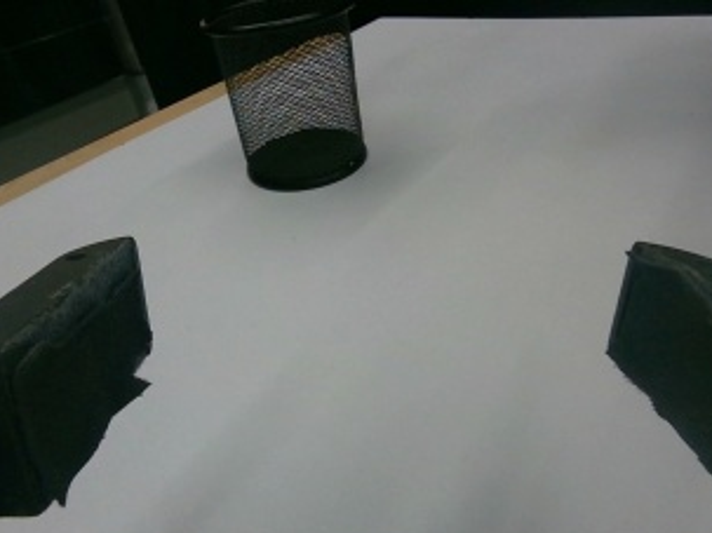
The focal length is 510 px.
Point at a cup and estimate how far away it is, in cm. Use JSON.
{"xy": [299, 99], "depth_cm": 29.4}
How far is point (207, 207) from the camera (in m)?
0.328
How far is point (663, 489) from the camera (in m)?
0.149
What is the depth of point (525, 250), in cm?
24.8
